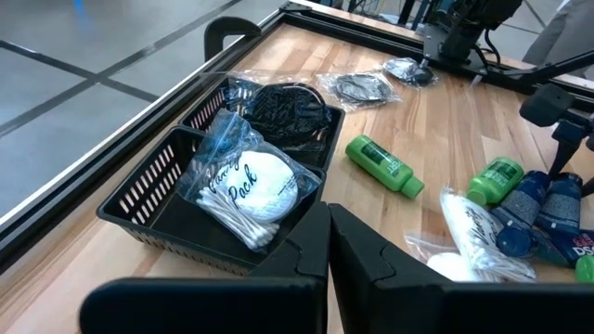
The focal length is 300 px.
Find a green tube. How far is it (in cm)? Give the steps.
Position in the image: (388, 170)
Endpoints: (351, 141), (418, 192)
Span in pixels = √((418 - 351)² + (192 - 141)²) = 84 px
Real span ≈ 10.0 cm
Distance from the camera = focal length · real span / span in pixels = 300 · 10.0 / 84 = 35.7 cm
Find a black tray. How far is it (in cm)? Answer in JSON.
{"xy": [163, 221], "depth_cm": 28.5}
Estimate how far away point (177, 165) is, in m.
0.31
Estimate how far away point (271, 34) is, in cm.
62.6
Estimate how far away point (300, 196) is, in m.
0.26
